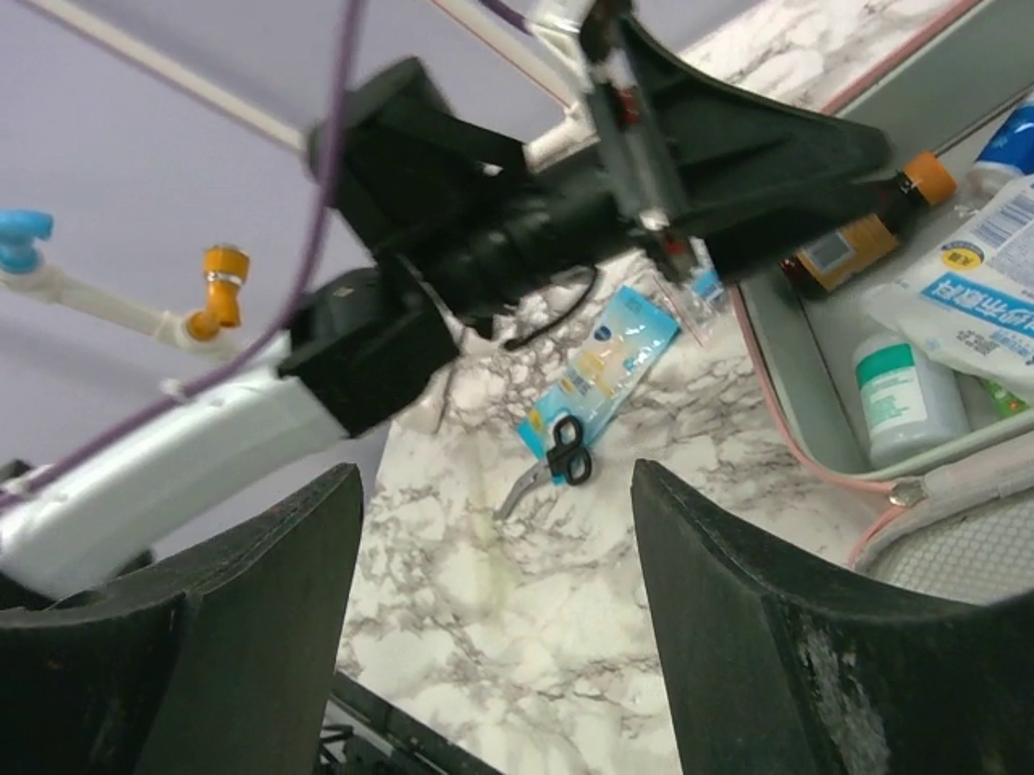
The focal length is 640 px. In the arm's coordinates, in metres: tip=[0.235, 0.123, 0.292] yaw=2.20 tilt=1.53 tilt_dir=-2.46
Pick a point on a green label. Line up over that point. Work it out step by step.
Green label: pixel (895, 356)
Going straight down, the gripper lands at: (963, 655)
Error right in the image ~ 0.039 m (measured parallel to the ground, though from here the point appears left of the landing spot)
Error up in the image ~ 0.130 m
Image right, in the arm's axes = (cos(yaw), sin(yaw)) = (cos(2.20), sin(2.20)) = (-0.589, 0.808)
Image up, in the arm's axes = (-sin(yaw), cos(yaw)) = (-0.808, -0.589)
Move = error right * image right + error up * image up = 0.039 * (-0.589, 0.808) + 0.130 * (-0.808, -0.589) = (-0.128, -0.045) m
Target = tip + move = (0.235, 0.123) + (-0.128, -0.045) = (0.107, 0.078) m
Distance to move = sqrt((-0.128)**2 + (-0.045)**2) = 0.136 m
Already lined up (within 0.02 m)? 0.136 >= 0.02, so no
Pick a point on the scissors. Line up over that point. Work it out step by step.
Scissors: pixel (569, 459)
Going straight down, the gripper lands at: (963, 655)
Error right in the image ~ -0.236 m
Error up in the image ~ 0.208 m
Image right, in the arm's axes = (cos(yaw), sin(yaw)) = (cos(2.20), sin(2.20)) = (-0.589, 0.808)
Image up, in the arm's axes = (-sin(yaw), cos(yaw)) = (-0.808, -0.589)
Move = error right * image right + error up * image up = -0.236 * (-0.589, 0.808) + 0.208 * (-0.808, -0.589) = (-0.029, -0.313) m
Target = tip + move = (0.235, 0.123) + (-0.029, -0.313) = (0.206, -0.190) m
Distance to move = sqrt((-0.029)**2 + (-0.313)**2) = 0.314 m
Already lined up (within 0.02 m)? 0.314 >= 0.02, so no
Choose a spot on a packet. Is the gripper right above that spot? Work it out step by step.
Packet: pixel (634, 331)
Going straight down, the gripper lands at: (963, 655)
Error right in the image ~ -0.148 m
Error up in the image ~ 0.296 m
Image right, in the arm's axes = (cos(yaw), sin(yaw)) = (cos(2.20), sin(2.20)) = (-0.589, 0.808)
Image up, in the arm's axes = (-sin(yaw), cos(yaw)) = (-0.808, -0.589)
Move = error right * image right + error up * image up = -0.148 * (-0.589, 0.808) + 0.296 * (-0.808, -0.589) = (-0.152, -0.294) m
Target = tip + move = (0.235, 0.123) + (-0.152, -0.294) = (0.083, -0.171) m
Distance to move = sqrt((-0.152)**2 + (-0.294)**2) = 0.331 m
Lined up (within 0.02 m)? 0.331 >= 0.02, so no
